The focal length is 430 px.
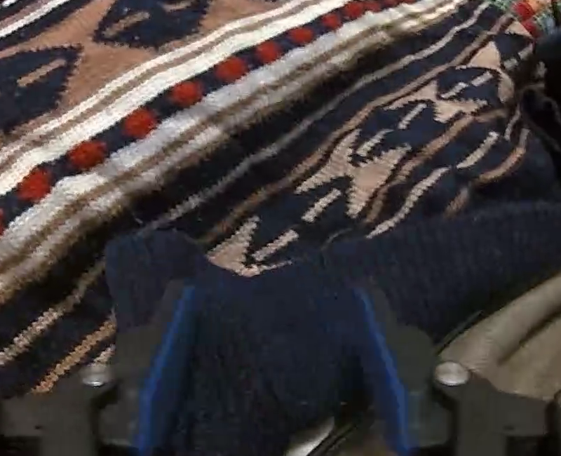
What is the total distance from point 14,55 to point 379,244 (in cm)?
16.9

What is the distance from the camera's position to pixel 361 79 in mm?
231

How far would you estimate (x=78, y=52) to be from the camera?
0.514 feet

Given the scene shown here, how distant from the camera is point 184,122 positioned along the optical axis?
0.171m

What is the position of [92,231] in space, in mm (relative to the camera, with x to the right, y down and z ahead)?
(-69, 3, 148)

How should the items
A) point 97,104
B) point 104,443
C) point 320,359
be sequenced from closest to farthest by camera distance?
point 104,443 → point 320,359 → point 97,104

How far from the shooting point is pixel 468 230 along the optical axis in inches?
6.36

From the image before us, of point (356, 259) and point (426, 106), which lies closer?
point (356, 259)

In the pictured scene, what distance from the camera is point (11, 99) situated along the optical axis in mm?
140

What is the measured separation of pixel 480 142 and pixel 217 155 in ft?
0.442

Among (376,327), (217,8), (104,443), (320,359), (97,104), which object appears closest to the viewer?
(104,443)

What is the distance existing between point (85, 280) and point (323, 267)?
8.6 centimetres

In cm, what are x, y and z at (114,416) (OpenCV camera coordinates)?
(-3.0, 3.5, 7.0)

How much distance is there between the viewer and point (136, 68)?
0.543ft

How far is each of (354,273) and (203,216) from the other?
0.070 metres

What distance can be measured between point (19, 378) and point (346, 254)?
123 mm

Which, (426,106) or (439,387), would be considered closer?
(439,387)

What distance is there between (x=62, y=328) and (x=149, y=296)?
0.037 meters

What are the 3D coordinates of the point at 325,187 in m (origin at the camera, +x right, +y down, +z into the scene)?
(0.022, -0.019, 0.205)

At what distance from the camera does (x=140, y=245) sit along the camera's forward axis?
0.136m

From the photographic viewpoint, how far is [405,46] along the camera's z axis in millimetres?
252

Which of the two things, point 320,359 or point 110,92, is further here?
point 110,92

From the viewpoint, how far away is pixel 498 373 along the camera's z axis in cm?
14.8
